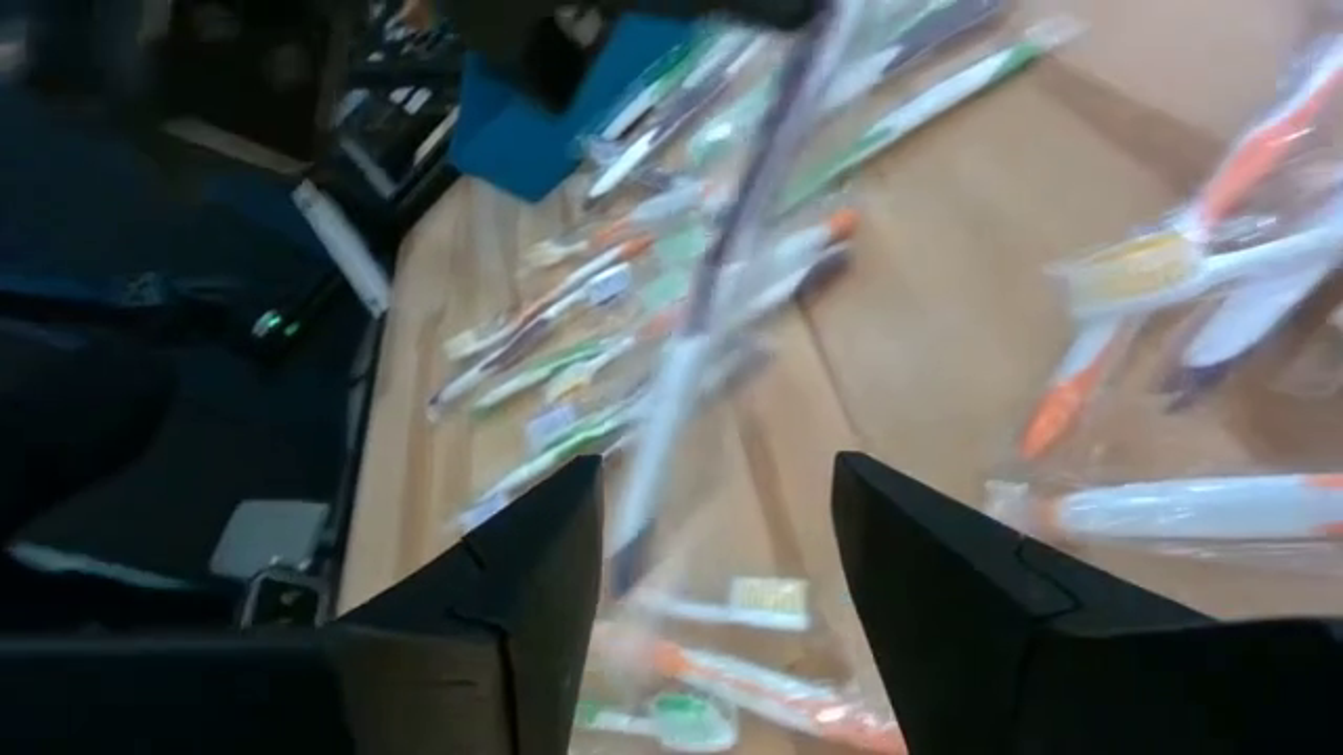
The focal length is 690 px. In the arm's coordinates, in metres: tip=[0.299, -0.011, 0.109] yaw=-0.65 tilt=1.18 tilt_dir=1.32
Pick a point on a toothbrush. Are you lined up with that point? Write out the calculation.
Toothbrush: pixel (1281, 506)
Spot straight below the gripper: (1014, 644)
Error right in the picture ≈ 0.066 m
Error up in the picture ≈ 0.016 m
Picture right, in the arm's axes = (cos(yaw), sin(yaw)) = (cos(-0.65), sin(-0.65)) = (0.796, -0.605)
Picture up, in the arm's axes = (-sin(yaw), cos(yaw)) = (0.605, 0.796)
Move = error right × picture right + error up × picture up = 0.066 × (0.796, -0.605) + 0.016 × (0.605, 0.796) = (0.062, -0.027) m
Goal = tip + move = (0.299, -0.011) + (0.062, -0.027) = (0.361, -0.038) m
Length of the move = √(0.062² + (-0.027)²) = 0.068 m
Lined up (within 0.02 m)? 0.068 ≥ 0.02, so no
